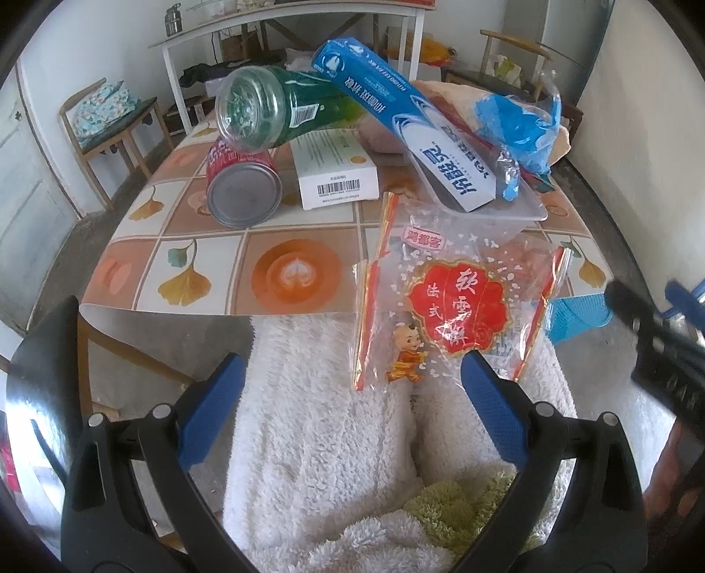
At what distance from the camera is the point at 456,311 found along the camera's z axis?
0.180 meters

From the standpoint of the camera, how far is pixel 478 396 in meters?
0.089

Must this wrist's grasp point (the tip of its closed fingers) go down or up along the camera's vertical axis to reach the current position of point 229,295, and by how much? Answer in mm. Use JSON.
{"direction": "up", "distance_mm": 24}

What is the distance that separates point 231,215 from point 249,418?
0.575 ft

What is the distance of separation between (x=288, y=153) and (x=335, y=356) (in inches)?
10.45

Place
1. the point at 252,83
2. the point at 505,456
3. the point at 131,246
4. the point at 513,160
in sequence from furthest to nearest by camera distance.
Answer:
1. the point at 131,246
2. the point at 513,160
3. the point at 252,83
4. the point at 505,456

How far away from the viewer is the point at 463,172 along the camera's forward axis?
0.231 m

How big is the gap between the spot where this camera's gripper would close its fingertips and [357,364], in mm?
48

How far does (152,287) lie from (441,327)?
0.816 ft

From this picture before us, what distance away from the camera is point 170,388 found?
0.610 meters

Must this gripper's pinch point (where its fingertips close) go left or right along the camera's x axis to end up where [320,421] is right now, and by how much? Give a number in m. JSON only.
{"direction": "left", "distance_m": 0.023}

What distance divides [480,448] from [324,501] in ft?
0.389

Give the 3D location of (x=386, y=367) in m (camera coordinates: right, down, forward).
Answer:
(0.021, 0.057, 0.172)

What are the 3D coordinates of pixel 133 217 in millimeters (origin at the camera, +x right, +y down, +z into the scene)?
(-282, -82, 254)

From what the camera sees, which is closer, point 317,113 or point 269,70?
point 269,70

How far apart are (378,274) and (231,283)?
0.396 feet

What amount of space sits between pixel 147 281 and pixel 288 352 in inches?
6.16

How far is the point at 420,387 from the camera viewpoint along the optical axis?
0.595 ft

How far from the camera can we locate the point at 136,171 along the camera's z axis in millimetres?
1174

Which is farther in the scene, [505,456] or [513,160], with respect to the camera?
[513,160]

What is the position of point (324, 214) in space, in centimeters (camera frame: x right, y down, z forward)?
(-2.9, -6.4, 25.4)

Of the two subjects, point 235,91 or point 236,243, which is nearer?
point 235,91

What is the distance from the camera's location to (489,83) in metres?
1.002

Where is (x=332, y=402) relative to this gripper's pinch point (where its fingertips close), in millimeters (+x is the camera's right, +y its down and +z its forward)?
(-15, 50, 46)

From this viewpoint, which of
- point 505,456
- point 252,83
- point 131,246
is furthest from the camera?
point 131,246

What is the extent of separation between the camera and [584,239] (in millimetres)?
260

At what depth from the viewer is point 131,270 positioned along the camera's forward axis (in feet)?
0.688
